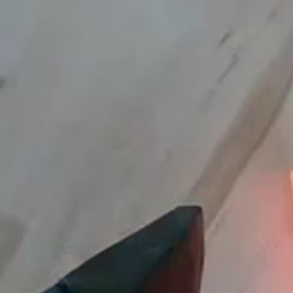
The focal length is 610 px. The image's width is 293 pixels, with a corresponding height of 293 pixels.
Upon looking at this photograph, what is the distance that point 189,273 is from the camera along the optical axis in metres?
0.10

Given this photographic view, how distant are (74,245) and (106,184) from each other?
18 millimetres

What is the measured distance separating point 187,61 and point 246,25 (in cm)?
2.1

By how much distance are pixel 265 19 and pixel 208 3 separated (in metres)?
0.02

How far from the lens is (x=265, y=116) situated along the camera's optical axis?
17.8cm

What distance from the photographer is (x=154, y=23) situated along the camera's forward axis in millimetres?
176

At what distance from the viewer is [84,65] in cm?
17.4

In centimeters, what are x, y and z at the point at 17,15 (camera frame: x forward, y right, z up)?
(17.3, -3.2, 3.4)

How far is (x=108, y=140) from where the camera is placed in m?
0.17

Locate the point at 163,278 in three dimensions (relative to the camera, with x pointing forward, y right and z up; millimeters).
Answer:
(83, 3, -17)

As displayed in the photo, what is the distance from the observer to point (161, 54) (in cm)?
17.6

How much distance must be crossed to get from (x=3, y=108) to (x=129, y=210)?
0.138 feet

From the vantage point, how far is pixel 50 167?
0.564 ft

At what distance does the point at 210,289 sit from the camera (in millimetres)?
174

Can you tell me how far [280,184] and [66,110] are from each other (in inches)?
2.48

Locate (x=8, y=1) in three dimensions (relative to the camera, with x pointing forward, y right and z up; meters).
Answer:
(0.173, -0.035, 0.038)

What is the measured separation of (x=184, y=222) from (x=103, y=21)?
0.299ft

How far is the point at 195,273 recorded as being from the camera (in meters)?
0.10
